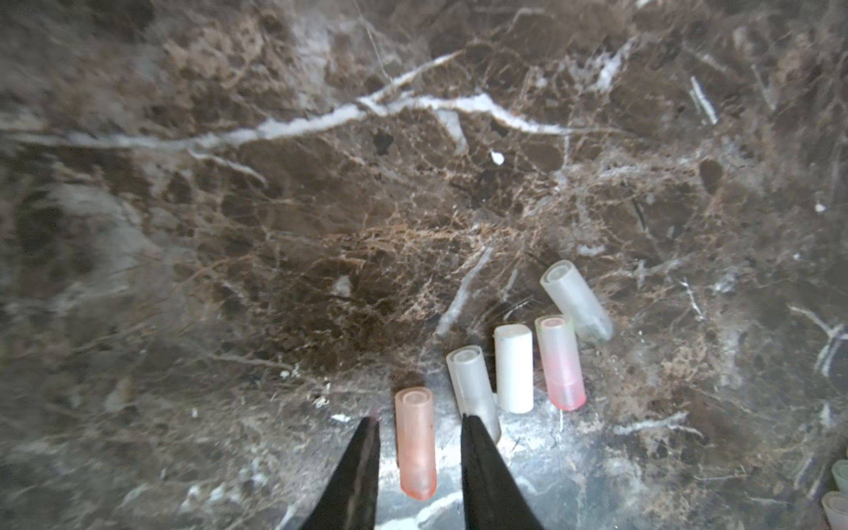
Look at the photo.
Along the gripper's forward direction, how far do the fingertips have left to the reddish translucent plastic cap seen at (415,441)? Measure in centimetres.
1.0cm
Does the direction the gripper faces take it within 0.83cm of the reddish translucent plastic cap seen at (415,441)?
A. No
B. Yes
A
